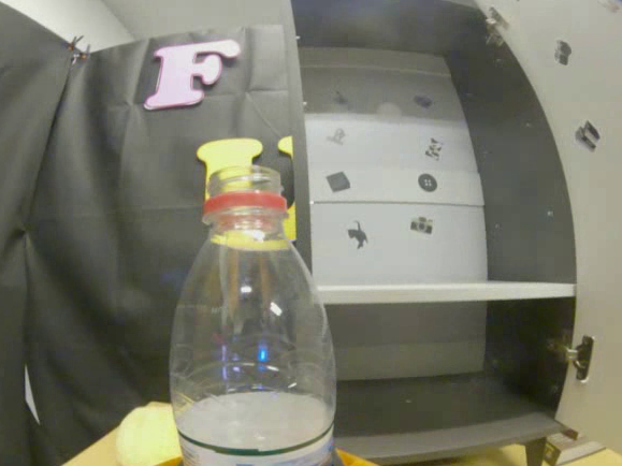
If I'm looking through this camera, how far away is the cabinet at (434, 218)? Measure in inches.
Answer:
around 25.9 inches
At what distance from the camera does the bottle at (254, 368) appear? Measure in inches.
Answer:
around 3.5 inches
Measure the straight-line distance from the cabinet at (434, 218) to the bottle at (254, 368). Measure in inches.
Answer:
around 24.9 inches
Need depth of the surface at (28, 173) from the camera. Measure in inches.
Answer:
around 28.5 inches
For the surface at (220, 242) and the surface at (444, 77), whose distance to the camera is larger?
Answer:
the surface at (444, 77)
